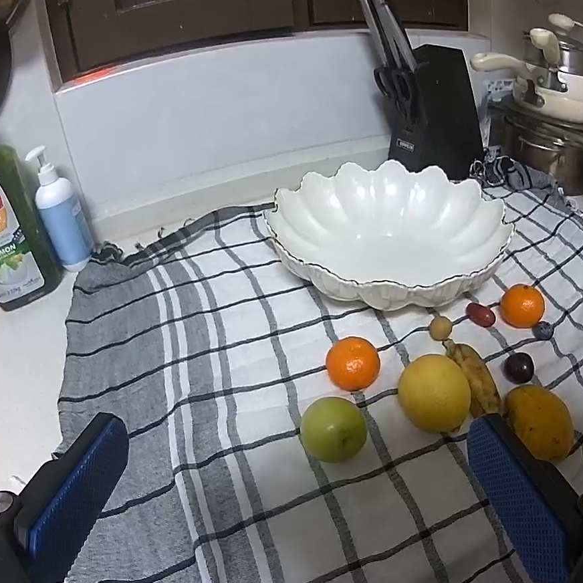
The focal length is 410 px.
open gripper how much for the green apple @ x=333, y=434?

~1.9 inches.

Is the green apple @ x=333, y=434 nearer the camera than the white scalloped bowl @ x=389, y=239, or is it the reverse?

The green apple.

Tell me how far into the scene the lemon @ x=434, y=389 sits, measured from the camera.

~11.1 inches.

